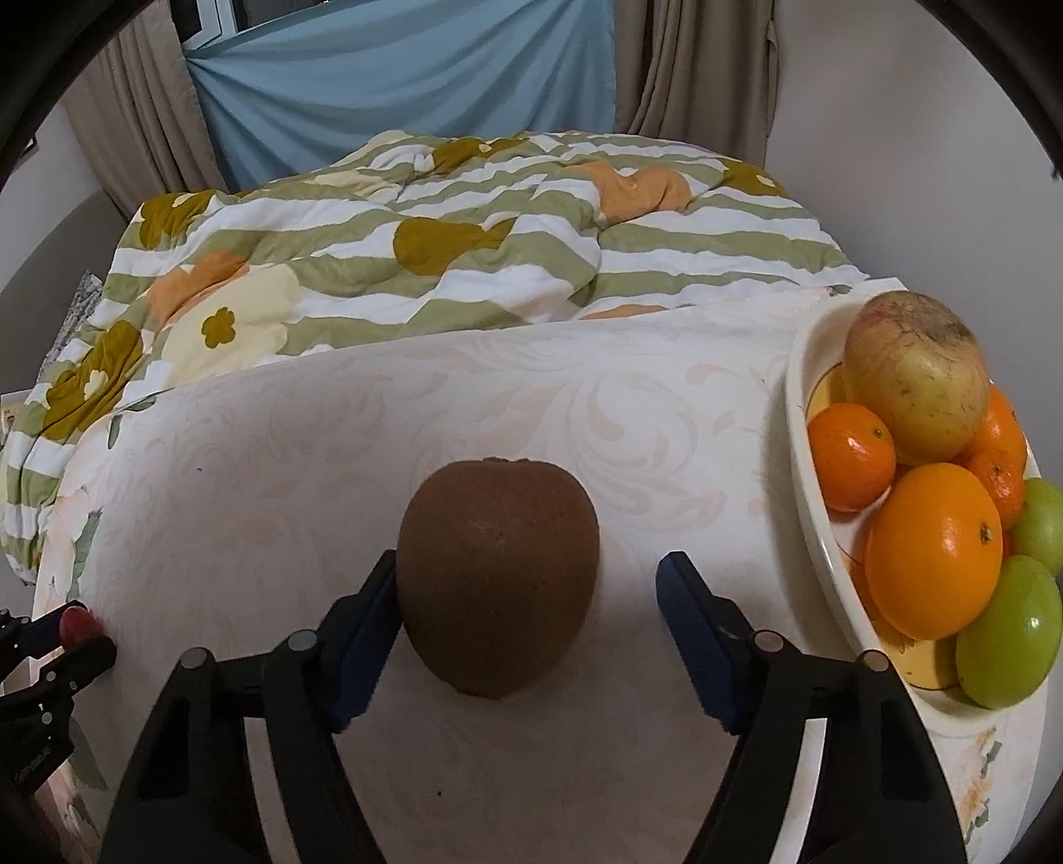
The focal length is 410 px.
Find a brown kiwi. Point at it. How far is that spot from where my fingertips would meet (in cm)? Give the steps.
Where the fingertips would meet: pixel (535, 566), depth ≈ 12.9 cm
Brown kiwi: pixel (496, 565), depth ≈ 8.4 cm
Ahead = object depth − fingertip depth = 8.4 − 12.9 = -4.5 cm
Right of the fingertips ≈ -0.9 cm
Down from the fingertips ≈ -1.3 cm
Distance = √(ahead² + right² + down²) = √((-4.5)² + (-0.9)² + (-1.3)²) = 4.8 cm
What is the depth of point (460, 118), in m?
0.93
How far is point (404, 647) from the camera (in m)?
0.11
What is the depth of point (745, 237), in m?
0.52
